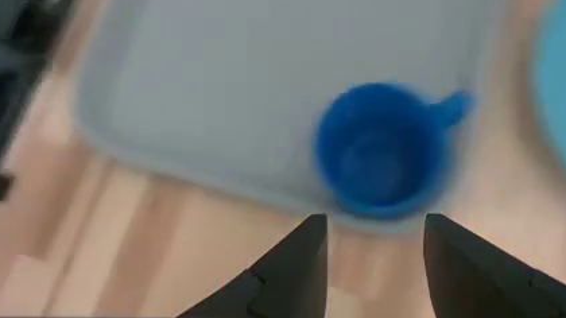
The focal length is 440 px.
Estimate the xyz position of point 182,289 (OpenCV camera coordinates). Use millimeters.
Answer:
(-82, 109, 380)

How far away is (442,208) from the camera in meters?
0.336

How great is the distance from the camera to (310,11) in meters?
0.406

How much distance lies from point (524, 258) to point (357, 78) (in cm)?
20.4

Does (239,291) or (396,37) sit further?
(396,37)

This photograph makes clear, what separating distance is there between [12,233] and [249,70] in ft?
0.836

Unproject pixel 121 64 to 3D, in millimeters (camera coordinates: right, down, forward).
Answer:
(-149, -89, 429)

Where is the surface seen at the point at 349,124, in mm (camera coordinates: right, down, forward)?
(50, -26, 325)

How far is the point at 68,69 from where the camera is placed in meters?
0.436

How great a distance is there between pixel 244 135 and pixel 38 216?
0.646 feet

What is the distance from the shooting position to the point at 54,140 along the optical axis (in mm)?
427

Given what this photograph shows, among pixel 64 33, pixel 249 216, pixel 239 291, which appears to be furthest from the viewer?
pixel 64 33

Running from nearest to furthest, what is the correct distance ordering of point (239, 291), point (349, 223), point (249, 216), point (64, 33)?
1. point (239, 291)
2. point (349, 223)
3. point (249, 216)
4. point (64, 33)

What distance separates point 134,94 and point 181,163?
8.4 centimetres

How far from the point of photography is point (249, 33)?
1.356 feet

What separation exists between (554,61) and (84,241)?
1.425 feet

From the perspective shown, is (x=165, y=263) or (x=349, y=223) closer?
(x=349, y=223)

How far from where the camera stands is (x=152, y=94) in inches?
16.49

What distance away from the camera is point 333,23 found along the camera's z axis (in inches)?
15.75

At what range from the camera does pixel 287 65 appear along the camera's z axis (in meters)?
0.401

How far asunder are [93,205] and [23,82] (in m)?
0.140

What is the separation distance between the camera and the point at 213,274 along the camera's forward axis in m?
0.378

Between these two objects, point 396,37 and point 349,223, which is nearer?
point 349,223
